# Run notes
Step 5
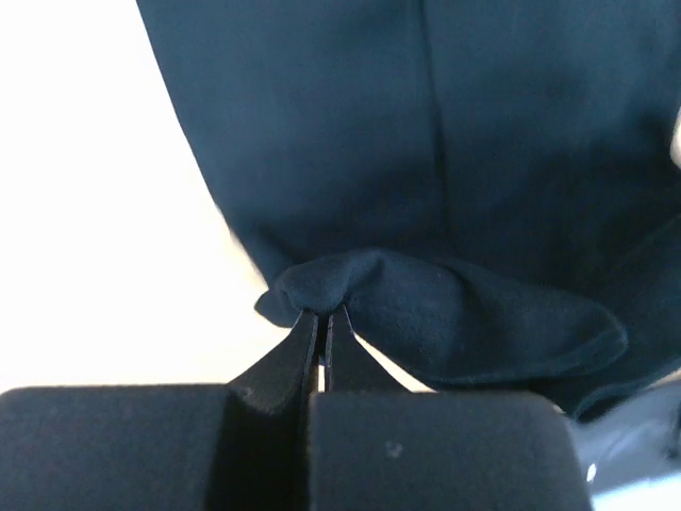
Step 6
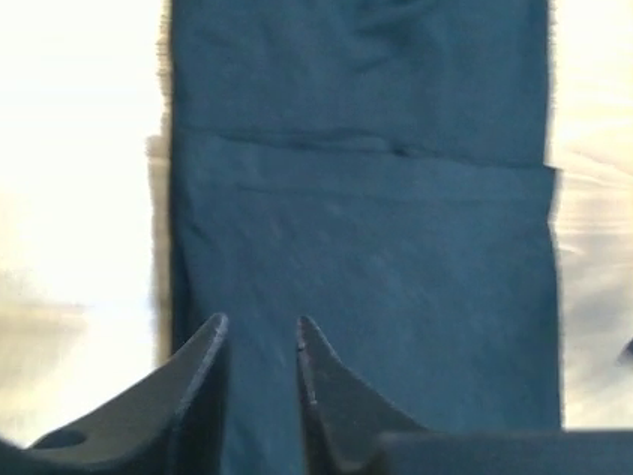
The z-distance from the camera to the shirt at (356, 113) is two hundred seventy-three millimetres.
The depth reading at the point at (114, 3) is two hundred eleven millimetres.
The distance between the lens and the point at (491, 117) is three hundred thirty-one millimetres.
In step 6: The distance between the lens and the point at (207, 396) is ninety-one millimetres.
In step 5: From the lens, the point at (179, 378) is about two hundred forty-four millimetres away.
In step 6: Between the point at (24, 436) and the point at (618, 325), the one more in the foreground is the point at (24, 436).
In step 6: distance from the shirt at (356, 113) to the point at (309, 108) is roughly twenty-seven millimetres
